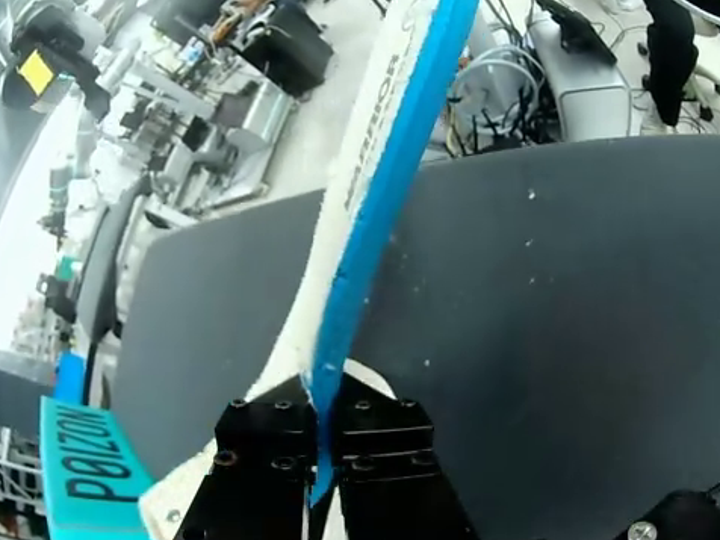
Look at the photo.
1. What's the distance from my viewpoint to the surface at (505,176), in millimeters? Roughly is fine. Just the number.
173
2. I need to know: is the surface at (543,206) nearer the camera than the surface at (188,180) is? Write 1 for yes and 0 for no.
1
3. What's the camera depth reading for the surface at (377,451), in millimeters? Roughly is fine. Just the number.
76
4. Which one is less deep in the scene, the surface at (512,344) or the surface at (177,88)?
surface at (512,344)
